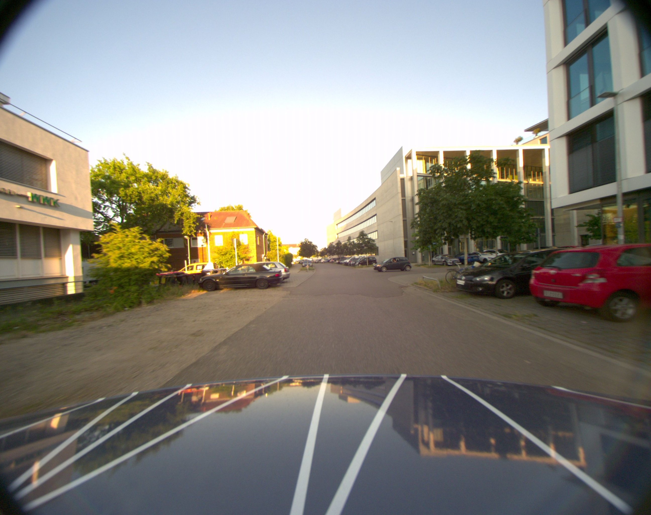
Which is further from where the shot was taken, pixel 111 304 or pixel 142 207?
pixel 142 207

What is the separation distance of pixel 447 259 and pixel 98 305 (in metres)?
30.7

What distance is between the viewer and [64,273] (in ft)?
41.8

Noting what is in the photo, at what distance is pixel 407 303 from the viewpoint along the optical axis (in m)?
8.23

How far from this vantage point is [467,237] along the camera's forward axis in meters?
10.5

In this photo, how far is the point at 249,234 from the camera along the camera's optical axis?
2982 centimetres

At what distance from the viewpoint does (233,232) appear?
97.4ft

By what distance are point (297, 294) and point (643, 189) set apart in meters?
13.7

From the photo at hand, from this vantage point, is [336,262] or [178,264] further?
[336,262]

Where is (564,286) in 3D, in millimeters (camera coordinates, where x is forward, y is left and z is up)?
(5004, -5211, -572)

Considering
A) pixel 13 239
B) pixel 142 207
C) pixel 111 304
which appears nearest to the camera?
pixel 111 304

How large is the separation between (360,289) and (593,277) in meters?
8.09

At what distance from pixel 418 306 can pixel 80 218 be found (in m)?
18.3

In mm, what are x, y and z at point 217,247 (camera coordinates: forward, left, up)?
(25693, 12275, 1381)

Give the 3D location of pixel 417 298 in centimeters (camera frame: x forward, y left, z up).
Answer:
(920, -366, -152)

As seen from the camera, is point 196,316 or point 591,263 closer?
point 591,263

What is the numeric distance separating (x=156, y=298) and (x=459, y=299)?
40.0ft

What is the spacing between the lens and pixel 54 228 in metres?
11.7

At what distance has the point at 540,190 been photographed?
49.4 meters

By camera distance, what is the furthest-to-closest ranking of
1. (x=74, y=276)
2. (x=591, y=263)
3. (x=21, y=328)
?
1. (x=74, y=276)
2. (x=21, y=328)
3. (x=591, y=263)

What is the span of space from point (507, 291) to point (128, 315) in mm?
12423

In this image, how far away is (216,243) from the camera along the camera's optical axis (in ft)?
96.9

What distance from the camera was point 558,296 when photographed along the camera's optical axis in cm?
513
